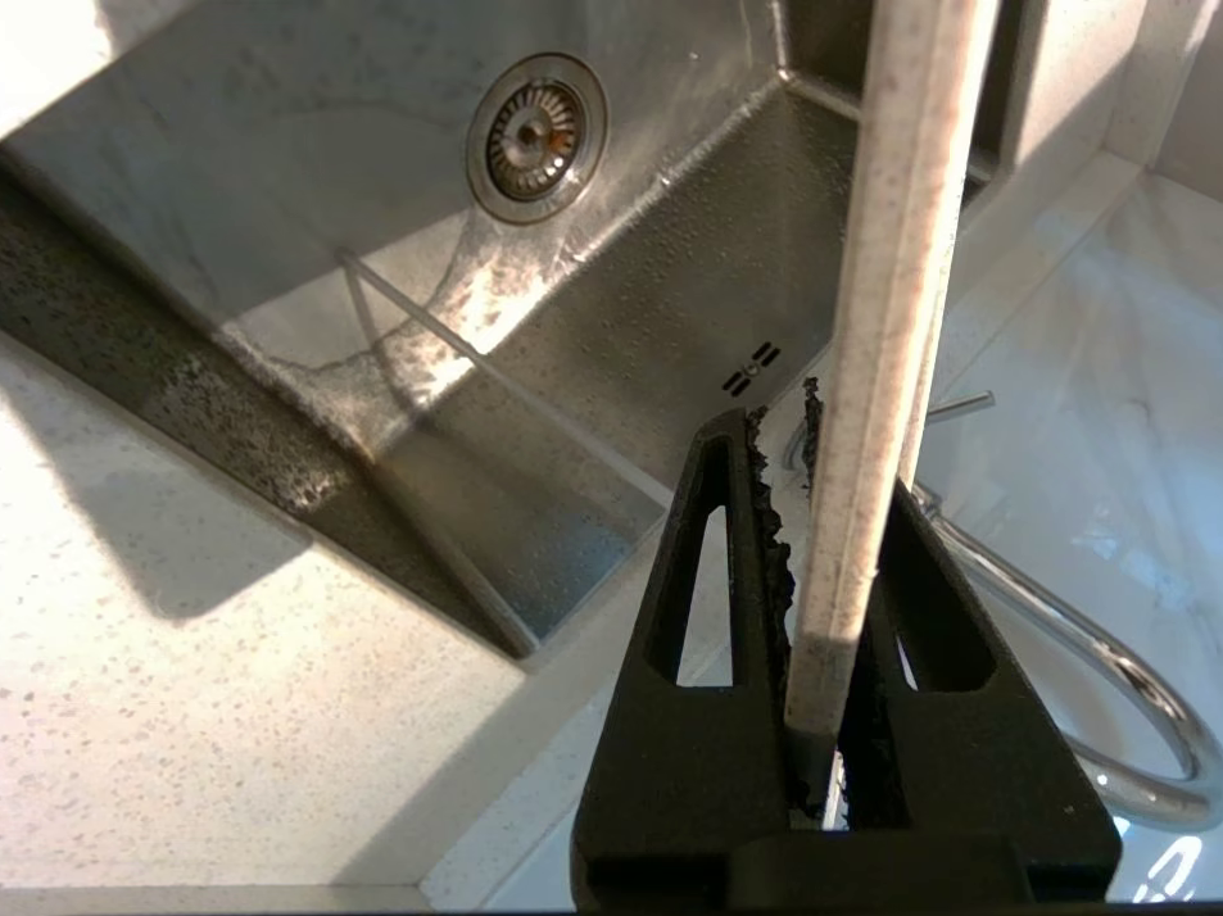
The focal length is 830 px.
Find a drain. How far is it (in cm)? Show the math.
Location: (540, 117)
Edge pixels: (512, 222), (559, 56)
Size in the image = √((559 - 512)² + (222 - 56)²) = 173 px
True size ≈ 11.1 cm
Depth = focal length × true size / size in the image = 830 × 11.1 / 173 = 53.3 cm
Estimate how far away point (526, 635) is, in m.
0.533
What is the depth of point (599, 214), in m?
0.625
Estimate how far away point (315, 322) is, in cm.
49.9
